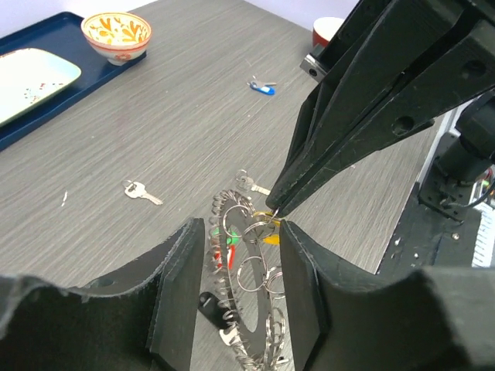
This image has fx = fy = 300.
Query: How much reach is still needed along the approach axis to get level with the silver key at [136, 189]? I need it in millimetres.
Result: 176 millimetres.
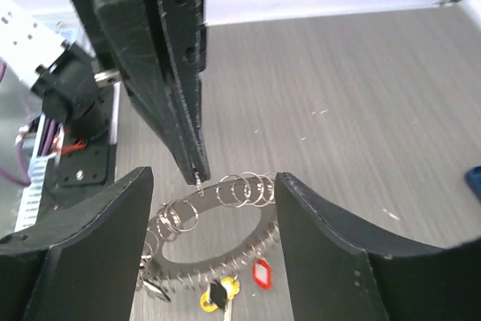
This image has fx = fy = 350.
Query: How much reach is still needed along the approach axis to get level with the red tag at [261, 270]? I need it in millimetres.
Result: 63 millimetres.
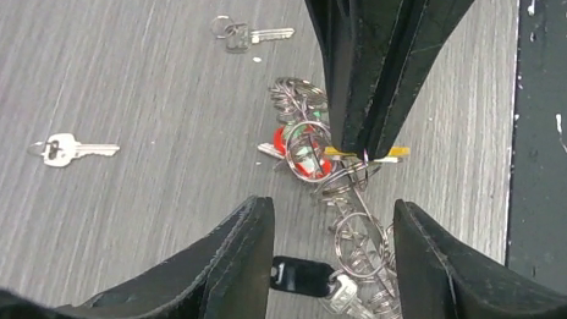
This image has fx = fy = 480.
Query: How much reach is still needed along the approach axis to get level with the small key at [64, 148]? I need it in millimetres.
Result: 138 millimetres.
